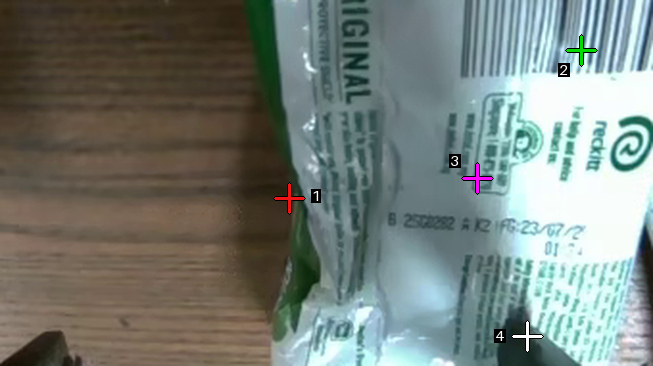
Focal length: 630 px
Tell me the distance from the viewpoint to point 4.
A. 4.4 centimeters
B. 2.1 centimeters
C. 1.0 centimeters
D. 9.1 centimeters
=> D
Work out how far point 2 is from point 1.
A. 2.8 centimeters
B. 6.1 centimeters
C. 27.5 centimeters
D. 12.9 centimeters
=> B
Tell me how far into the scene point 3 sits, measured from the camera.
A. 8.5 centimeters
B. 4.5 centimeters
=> A
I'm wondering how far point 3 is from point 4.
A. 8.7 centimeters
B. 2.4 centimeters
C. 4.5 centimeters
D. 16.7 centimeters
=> B
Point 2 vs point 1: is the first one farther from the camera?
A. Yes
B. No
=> B
